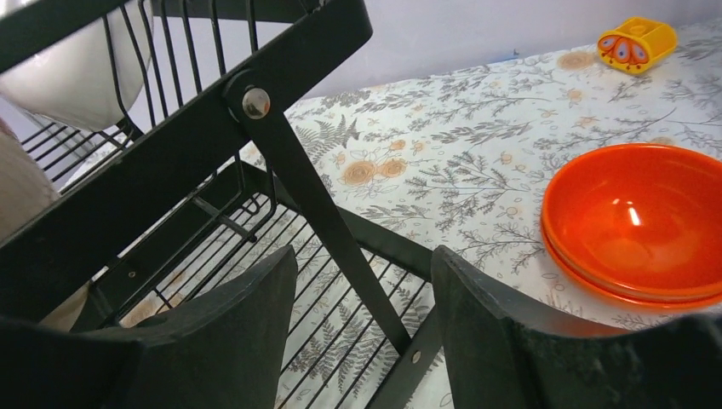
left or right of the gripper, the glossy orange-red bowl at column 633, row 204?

right

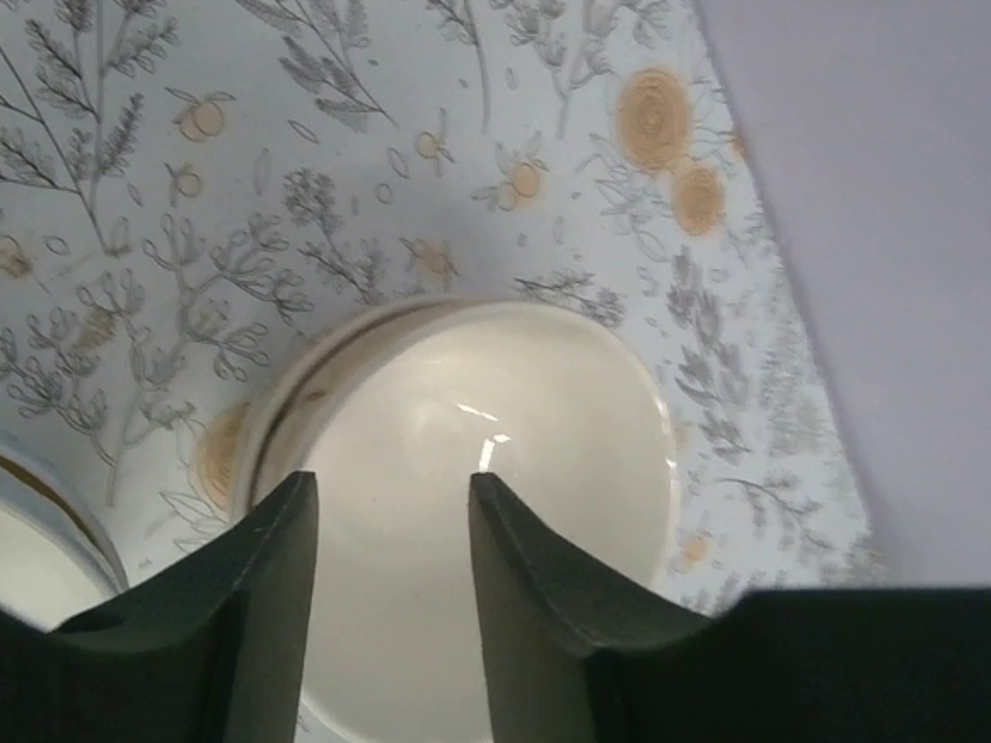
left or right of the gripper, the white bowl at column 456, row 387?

right

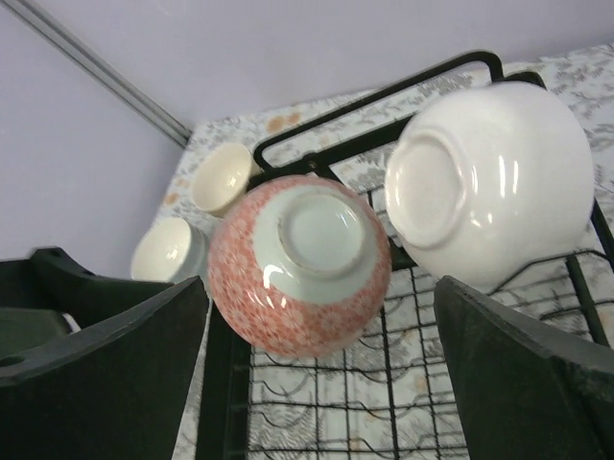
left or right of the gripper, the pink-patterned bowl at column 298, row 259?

left

